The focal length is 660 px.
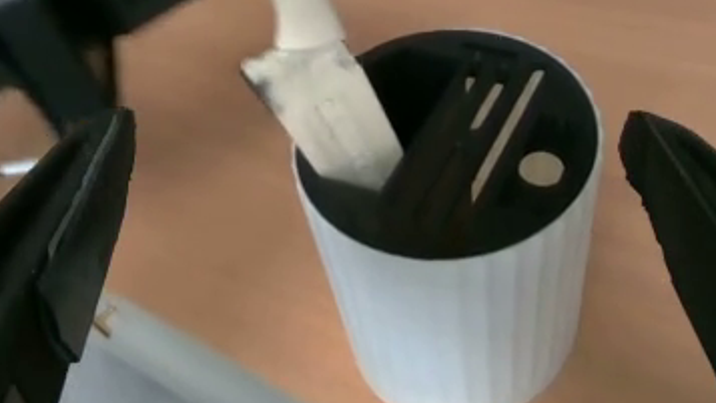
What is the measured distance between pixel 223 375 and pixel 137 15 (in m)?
0.332

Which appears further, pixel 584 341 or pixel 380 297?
pixel 584 341

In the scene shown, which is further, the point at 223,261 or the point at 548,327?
the point at 223,261

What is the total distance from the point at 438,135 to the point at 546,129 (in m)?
0.052

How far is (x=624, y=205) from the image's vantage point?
51.0 cm

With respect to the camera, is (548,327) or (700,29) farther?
(700,29)

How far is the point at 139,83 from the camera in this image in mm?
729

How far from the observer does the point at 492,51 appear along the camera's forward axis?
0.339 m

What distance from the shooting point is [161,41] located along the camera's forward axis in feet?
2.539

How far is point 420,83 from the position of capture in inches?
14.03

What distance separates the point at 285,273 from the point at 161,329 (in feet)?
0.354

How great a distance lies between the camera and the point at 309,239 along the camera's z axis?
55.0 centimetres

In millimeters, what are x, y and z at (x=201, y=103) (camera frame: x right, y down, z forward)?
(-168, -105, 689)

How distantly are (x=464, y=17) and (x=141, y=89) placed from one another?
0.367 meters

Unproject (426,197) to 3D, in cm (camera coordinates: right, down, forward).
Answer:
(3.1, -0.2, 30.7)

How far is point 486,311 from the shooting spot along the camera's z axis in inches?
12.55

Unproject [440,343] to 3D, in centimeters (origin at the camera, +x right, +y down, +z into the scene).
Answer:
(4.2, 7.2, 34.3)

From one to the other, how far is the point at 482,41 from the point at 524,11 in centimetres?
37.5

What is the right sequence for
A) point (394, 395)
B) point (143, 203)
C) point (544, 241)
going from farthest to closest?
point (143, 203), point (394, 395), point (544, 241)

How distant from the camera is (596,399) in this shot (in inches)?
17.06

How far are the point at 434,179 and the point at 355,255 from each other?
51 millimetres

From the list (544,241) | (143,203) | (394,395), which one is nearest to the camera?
(544,241)

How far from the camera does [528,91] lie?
0.326m
